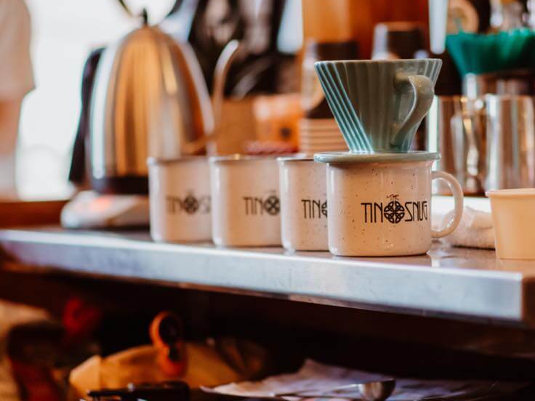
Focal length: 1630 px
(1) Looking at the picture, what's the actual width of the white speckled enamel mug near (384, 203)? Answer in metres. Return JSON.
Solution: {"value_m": 0.09}
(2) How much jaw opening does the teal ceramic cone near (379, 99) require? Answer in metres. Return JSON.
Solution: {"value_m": 0.09}
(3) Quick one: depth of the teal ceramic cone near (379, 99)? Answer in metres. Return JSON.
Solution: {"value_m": 1.40}
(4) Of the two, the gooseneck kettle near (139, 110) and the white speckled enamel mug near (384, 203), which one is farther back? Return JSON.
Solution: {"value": "gooseneck kettle"}
